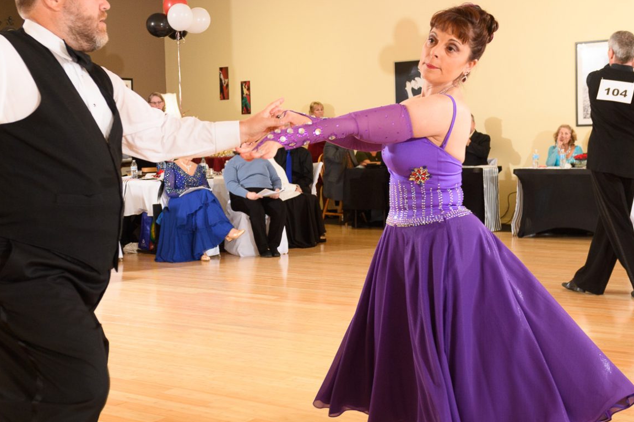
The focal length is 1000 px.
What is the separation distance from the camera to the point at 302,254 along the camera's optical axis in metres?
9.46

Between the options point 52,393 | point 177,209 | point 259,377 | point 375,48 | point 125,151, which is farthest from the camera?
point 375,48

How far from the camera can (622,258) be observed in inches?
252

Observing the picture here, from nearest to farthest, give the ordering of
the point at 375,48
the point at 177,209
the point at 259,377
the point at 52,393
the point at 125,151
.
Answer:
the point at 52,393 < the point at 125,151 < the point at 259,377 < the point at 177,209 < the point at 375,48

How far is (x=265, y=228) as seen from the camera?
30.8 feet

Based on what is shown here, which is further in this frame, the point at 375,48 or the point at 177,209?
the point at 375,48

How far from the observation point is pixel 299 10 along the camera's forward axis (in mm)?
13412

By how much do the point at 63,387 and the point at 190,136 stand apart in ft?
2.38

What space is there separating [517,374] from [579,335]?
0.22m

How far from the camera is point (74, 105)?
2170 millimetres

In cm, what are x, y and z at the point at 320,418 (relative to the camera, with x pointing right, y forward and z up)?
(1, 394, -82)

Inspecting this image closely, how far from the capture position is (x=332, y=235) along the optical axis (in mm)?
11191

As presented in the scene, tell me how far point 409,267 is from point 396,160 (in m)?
0.29

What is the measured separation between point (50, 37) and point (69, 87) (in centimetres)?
16

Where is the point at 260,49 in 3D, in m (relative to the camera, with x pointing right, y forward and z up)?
(-0.78, 13.88, 2.23)

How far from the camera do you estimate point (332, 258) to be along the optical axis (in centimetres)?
907

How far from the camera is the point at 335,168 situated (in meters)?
11.7

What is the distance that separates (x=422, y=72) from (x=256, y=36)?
1141 cm

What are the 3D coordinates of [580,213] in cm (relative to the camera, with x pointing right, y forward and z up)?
(261, 1008, -3)

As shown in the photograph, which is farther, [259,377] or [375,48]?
[375,48]

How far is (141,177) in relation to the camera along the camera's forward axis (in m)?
10.1

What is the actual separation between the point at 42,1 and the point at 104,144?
36cm

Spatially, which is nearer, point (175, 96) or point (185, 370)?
point (185, 370)
